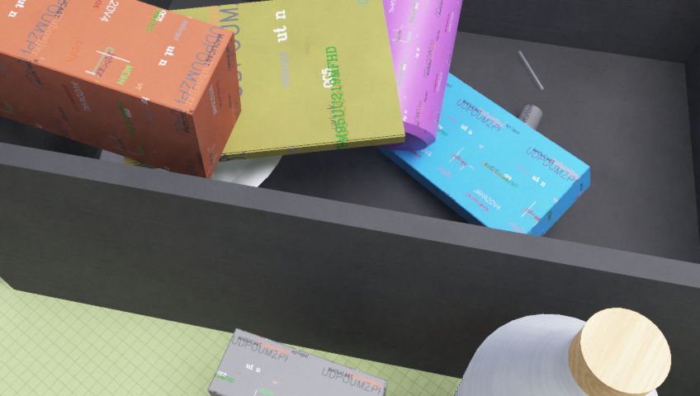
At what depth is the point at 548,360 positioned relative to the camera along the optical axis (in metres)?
0.253

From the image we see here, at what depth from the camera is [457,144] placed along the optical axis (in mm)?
579

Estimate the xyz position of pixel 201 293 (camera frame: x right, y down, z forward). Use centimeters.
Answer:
(-10.9, 7.0, 48.7)

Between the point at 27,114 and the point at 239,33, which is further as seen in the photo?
the point at 239,33

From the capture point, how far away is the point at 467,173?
56.5 centimetres

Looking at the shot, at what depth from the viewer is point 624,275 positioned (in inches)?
13.36

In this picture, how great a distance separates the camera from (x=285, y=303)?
469 millimetres

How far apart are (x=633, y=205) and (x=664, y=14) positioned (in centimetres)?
20.3

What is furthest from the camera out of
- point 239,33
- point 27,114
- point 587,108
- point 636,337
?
point 587,108

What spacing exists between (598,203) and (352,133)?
10.84 inches

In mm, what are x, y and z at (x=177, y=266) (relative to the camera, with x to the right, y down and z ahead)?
(-118, 47, 453)

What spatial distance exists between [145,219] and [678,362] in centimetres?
34.5

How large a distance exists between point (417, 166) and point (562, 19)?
0.825 feet

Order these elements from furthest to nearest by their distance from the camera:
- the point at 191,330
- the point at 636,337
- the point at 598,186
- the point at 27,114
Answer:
the point at 598,186
the point at 191,330
the point at 27,114
the point at 636,337

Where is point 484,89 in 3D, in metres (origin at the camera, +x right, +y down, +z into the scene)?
(0.140, -0.113, 0.688)

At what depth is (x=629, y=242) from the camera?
0.593 meters

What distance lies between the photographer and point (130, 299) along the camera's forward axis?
53.1 cm

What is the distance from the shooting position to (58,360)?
54.0 centimetres

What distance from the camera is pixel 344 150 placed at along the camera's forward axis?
0.647 m

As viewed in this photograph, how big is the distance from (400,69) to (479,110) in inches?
4.02

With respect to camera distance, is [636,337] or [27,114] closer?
[636,337]

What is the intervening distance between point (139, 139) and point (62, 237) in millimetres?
92
